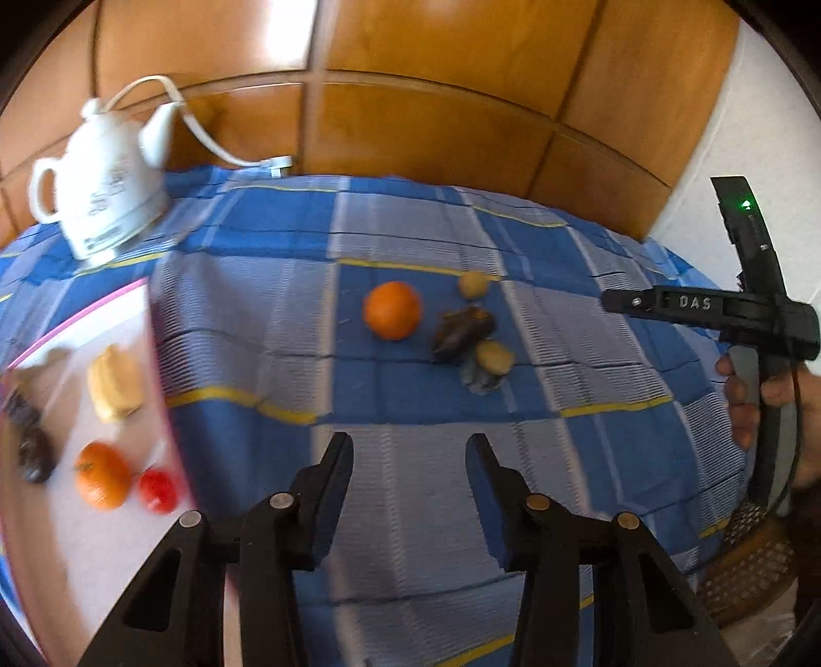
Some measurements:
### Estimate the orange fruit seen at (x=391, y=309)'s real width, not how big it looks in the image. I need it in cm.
4.3 centimetres.

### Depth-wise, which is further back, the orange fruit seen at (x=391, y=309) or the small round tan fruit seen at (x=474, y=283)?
The small round tan fruit.

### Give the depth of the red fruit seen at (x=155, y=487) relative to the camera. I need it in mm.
114 millimetres.

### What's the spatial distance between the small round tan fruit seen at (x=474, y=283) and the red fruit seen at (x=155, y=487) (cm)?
28.6 centimetres.

